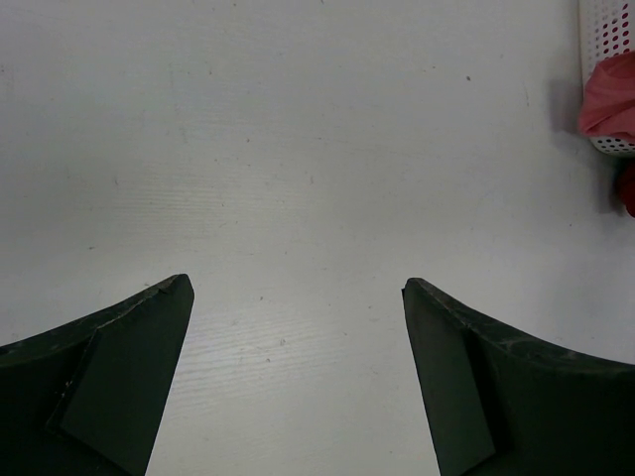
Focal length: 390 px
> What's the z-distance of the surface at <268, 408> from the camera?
34.2 centimeters.
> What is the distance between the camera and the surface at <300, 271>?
35.9 centimeters.
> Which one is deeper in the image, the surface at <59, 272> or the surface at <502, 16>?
The surface at <502, 16>.
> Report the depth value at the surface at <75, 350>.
8.0 centimeters.
